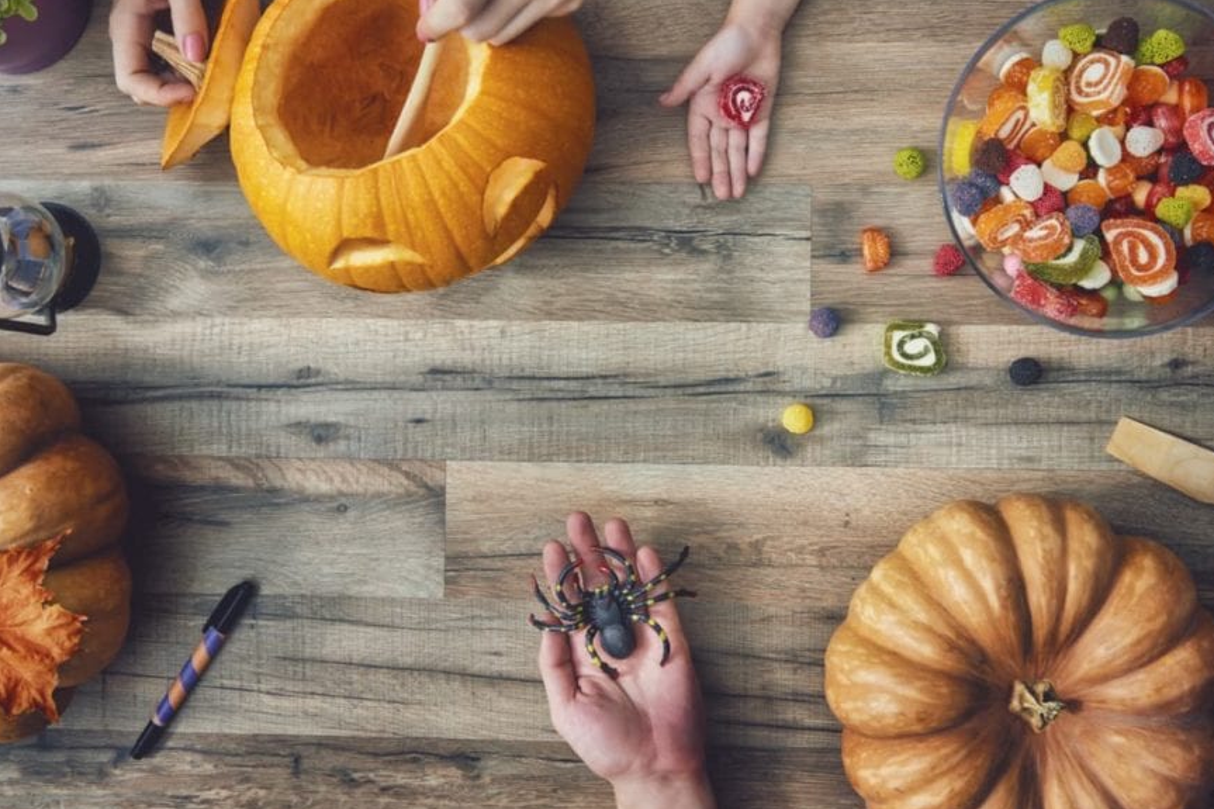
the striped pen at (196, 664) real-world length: 14 centimeters
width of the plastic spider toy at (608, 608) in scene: 11 centimeters
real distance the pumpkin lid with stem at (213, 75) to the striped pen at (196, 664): 39 centimeters
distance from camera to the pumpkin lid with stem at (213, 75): 91 centimeters
